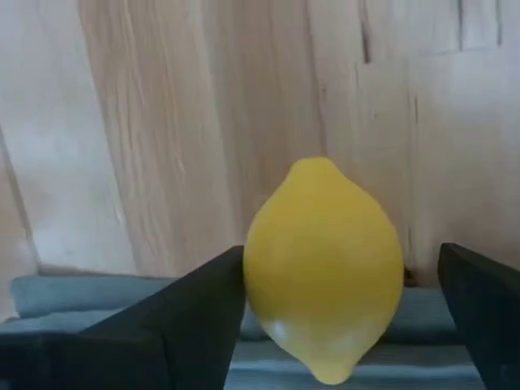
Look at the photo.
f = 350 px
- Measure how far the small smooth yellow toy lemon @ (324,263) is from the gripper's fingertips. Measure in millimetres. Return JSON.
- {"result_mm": 24}
